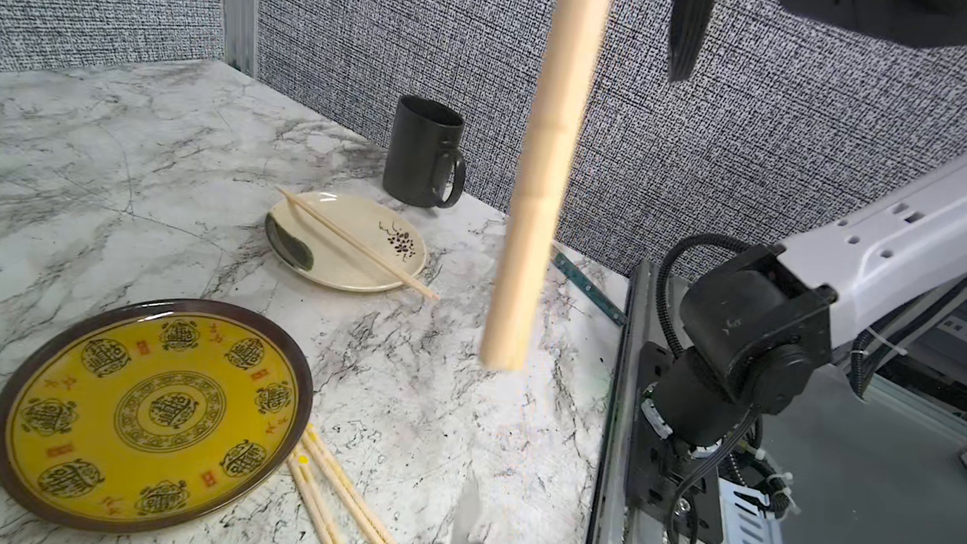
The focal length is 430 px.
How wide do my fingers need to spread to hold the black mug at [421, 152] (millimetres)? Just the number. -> 88
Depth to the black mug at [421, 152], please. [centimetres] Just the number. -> 48.1
